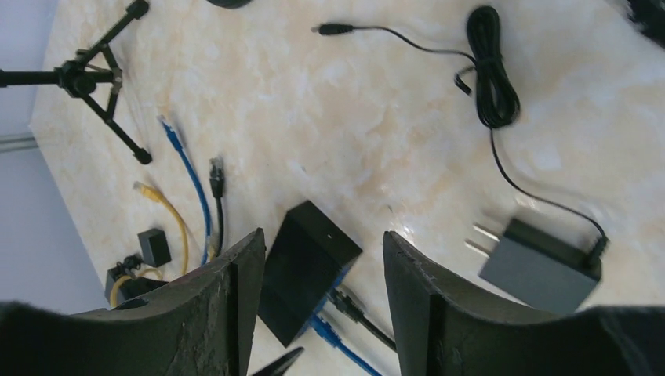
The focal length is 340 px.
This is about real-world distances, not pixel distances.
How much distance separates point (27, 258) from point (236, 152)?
728 mm

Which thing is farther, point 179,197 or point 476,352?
point 179,197

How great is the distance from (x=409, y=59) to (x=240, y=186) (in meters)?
0.216

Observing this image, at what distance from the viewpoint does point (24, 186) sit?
78.1 cm

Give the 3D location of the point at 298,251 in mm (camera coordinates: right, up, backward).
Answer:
(-29, -51, -284)

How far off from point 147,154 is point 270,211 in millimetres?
227

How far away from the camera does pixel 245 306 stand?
0.364 feet

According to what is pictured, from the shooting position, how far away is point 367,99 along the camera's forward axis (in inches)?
9.38

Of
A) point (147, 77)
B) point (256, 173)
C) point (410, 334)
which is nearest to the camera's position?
point (410, 334)

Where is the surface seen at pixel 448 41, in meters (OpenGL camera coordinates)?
(0.067, 0.087, -0.196)

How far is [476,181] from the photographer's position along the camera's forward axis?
20.8cm

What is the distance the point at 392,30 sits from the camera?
214mm

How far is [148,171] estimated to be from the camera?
470 mm

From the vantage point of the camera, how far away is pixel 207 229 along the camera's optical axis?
1.320 ft

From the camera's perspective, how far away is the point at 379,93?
0.232 m

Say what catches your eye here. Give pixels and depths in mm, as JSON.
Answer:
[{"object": "grey power adapter", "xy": [540, 265], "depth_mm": 178}, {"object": "switch", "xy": [306, 270], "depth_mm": 285}, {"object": "coiled black lead", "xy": [489, 74], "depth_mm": 175}, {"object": "black plug", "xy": [350, 306], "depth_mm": 285}, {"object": "blue plug", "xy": [325, 331], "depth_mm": 307}]

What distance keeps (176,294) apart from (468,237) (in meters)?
0.189

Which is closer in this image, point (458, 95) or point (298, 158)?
point (458, 95)
